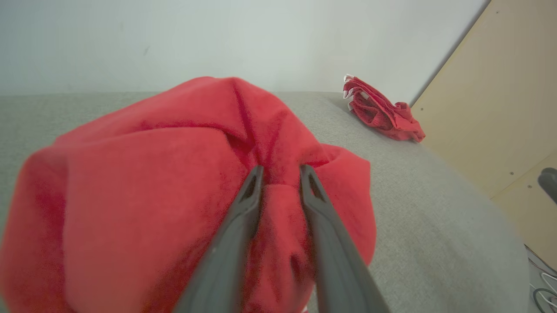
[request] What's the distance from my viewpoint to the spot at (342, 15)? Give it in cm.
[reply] About 54.7 cm.
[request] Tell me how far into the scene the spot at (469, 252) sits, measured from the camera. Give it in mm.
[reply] Roughly 262 mm from the viewpoint.
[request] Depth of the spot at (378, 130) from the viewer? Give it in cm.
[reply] About 39.1 cm.
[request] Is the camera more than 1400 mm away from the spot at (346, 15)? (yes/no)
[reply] No
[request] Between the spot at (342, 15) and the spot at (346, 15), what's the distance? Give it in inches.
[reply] approx 0.5 in
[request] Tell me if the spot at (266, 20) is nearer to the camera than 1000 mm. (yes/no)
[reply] Yes
